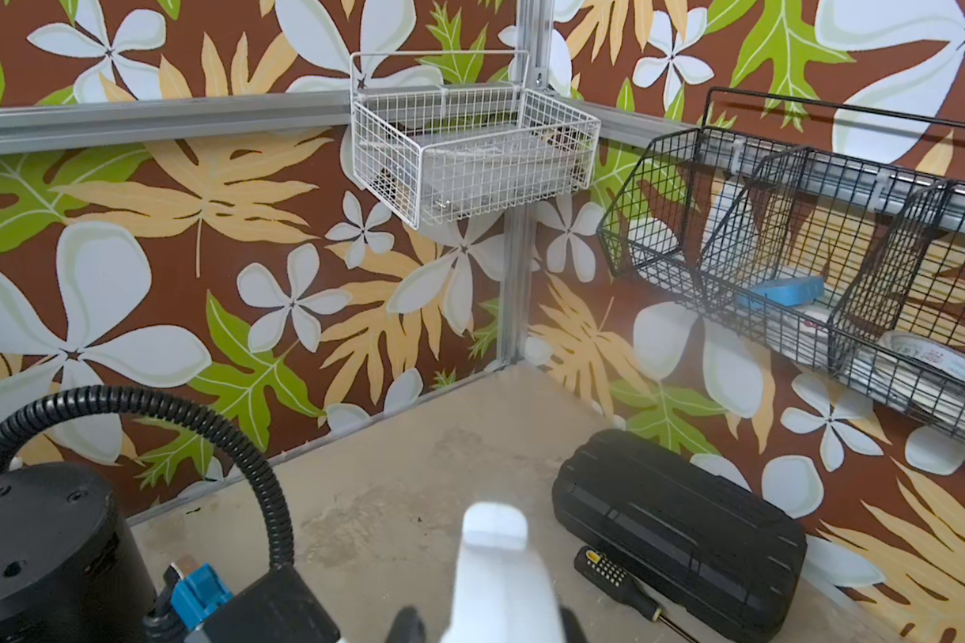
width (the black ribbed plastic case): 14.0 centimetres
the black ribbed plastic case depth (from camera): 55.3 centimetres
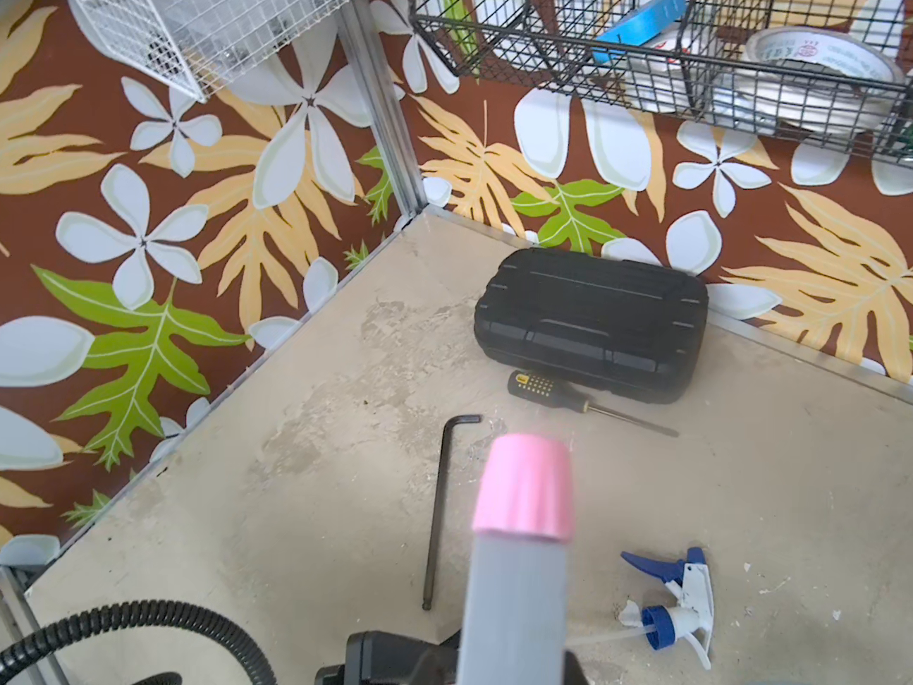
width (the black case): 14.4 centimetres
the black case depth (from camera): 51.1 centimetres
